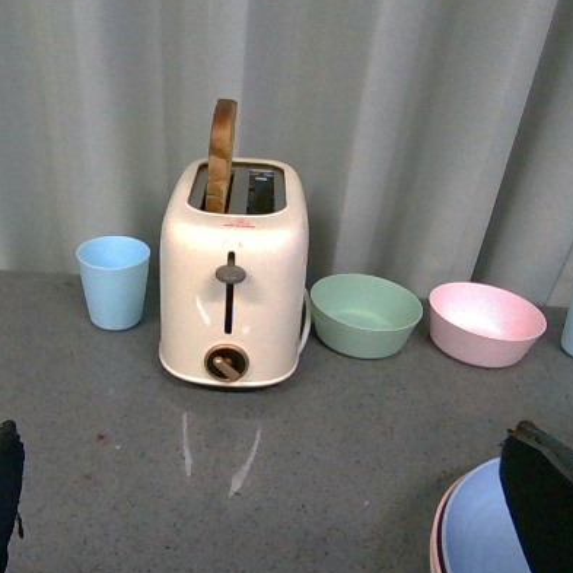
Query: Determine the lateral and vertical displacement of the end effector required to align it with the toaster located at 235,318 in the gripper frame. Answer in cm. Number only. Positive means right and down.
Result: (1.5, 18.0)
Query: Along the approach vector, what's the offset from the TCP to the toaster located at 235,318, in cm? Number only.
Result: 35.9
